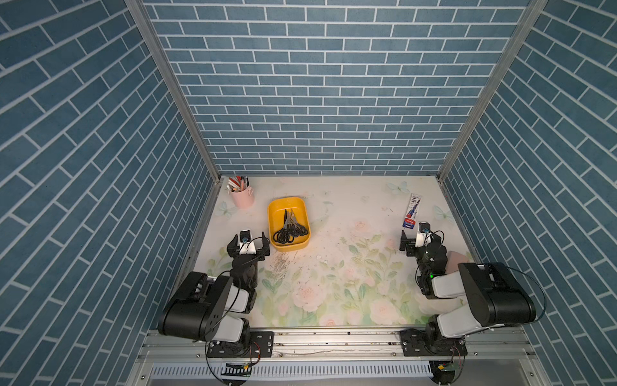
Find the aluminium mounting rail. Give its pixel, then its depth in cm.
(496, 342), 77.6 cm
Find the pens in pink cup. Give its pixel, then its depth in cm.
(238, 183), 106.3 cm
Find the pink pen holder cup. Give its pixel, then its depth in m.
(243, 198), 1.063 m
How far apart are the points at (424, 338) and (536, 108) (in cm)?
79.2
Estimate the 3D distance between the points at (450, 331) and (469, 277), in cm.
21.5
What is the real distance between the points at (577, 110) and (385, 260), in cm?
70.6
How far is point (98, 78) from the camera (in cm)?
59.9
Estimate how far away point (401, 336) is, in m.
0.76
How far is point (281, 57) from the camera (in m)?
0.83
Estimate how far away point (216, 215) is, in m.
1.08
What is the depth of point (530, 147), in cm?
74.9
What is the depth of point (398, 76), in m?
0.88
